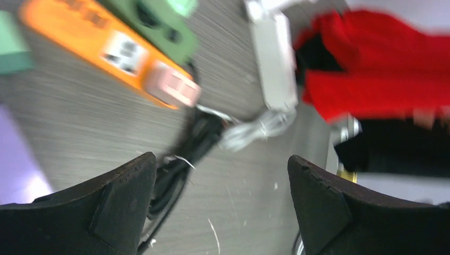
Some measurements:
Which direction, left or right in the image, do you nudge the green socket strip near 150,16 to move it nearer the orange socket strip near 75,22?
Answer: left
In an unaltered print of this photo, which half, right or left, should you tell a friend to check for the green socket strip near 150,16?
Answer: left
